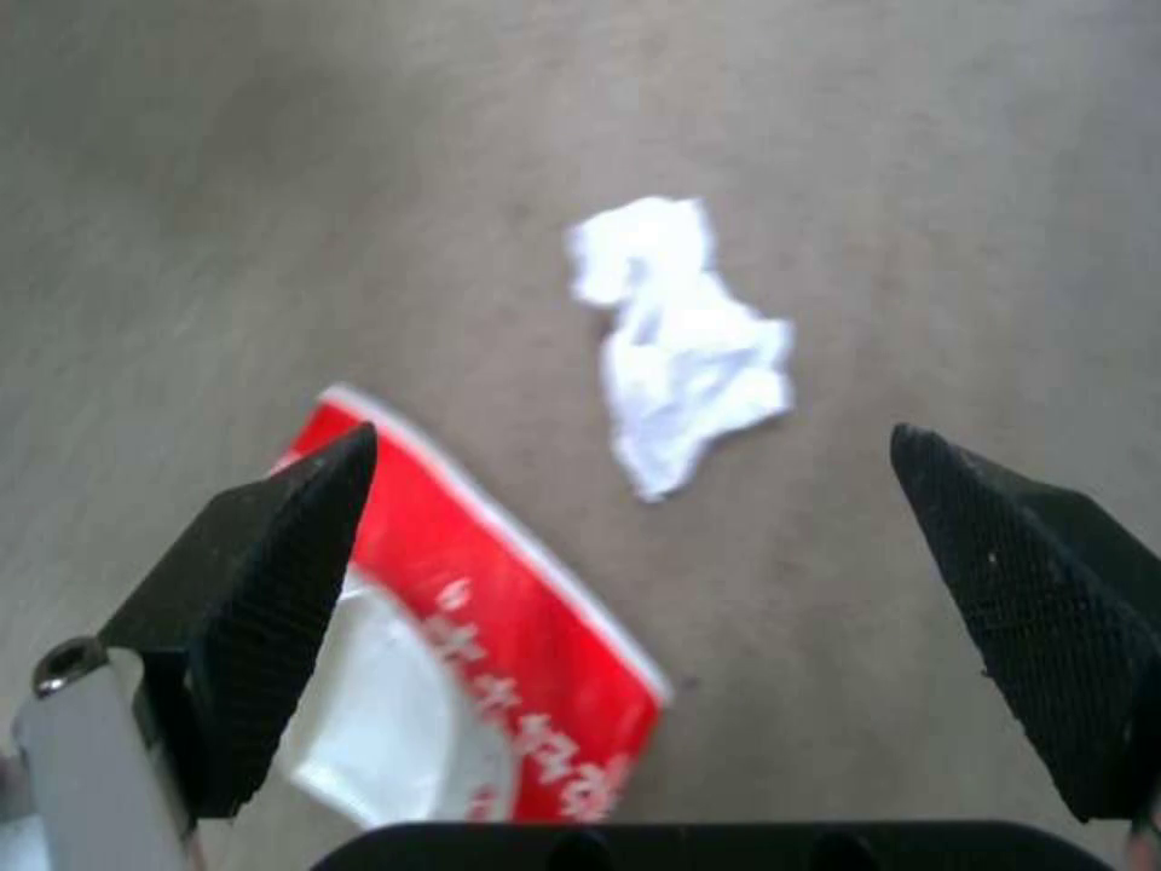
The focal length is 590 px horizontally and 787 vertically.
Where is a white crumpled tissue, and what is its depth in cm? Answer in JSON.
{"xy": [676, 341], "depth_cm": 27.7}
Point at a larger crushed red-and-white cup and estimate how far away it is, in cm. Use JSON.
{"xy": [484, 640], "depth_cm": 24.1}
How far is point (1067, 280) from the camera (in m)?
0.326
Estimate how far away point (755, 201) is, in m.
0.310
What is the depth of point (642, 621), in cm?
25.8
